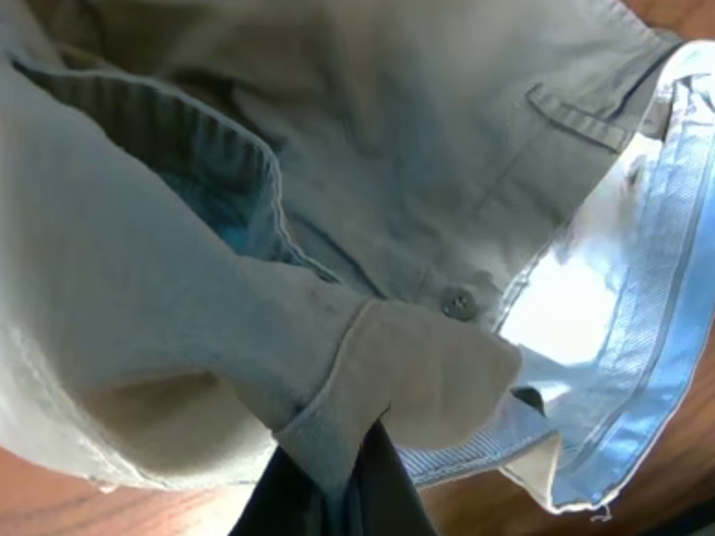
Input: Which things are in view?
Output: A crumpled garment with a button, a dark gripper and a wood-look surface.
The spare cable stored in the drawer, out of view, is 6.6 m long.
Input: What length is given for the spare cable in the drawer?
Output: 6.6 m
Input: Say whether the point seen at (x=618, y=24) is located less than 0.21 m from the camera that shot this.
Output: No.
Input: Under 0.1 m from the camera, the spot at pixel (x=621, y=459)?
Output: No.
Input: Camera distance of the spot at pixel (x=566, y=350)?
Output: 0.302 m.
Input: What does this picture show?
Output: A dark gripper is pinching a crumpled grey-beige garment that lies on a brown wood-look surface, with bright light falling on part of its bluish inner side.
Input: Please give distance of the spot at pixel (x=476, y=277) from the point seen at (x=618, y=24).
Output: 0.140 m.
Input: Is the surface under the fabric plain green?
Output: No, it's brown with a wood look.
